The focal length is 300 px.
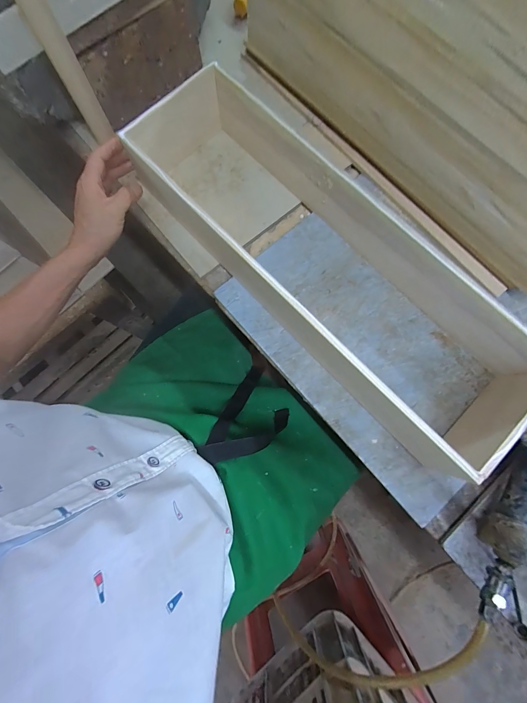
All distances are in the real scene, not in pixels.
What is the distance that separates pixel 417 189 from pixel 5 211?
0.83 metres

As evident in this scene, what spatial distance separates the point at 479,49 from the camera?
0.878 feet

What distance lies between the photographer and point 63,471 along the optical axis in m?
0.22

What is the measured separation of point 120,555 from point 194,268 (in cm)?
34.5

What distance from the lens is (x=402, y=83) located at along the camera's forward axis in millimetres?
334

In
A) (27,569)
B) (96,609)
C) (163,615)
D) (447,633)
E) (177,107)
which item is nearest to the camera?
(27,569)

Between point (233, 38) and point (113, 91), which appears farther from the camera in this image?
point (233, 38)

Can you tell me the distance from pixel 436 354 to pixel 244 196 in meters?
0.35

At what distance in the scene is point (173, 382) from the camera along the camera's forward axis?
458 mm

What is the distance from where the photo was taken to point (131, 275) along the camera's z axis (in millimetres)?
1180

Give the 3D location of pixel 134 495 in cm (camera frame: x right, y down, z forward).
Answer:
(-10.8, 11.9, 24.3)

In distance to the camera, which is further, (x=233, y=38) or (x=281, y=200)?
(x=233, y=38)

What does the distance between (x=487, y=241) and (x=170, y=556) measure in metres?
0.51

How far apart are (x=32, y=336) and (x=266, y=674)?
24.88 inches

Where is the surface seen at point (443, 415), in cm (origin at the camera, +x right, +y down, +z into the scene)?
(23.1, 8.2, 39.9)

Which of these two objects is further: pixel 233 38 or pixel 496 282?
pixel 233 38

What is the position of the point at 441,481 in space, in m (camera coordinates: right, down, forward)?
(0.219, 0.161, 0.383)

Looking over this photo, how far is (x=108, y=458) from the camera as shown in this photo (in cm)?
25.9

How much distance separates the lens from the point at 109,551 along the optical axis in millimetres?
199

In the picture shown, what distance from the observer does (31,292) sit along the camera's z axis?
1.154ft

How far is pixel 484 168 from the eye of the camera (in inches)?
13.15

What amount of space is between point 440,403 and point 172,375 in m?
0.39

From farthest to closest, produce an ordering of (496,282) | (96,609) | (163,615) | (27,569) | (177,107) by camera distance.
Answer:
(496,282), (177,107), (163,615), (96,609), (27,569)
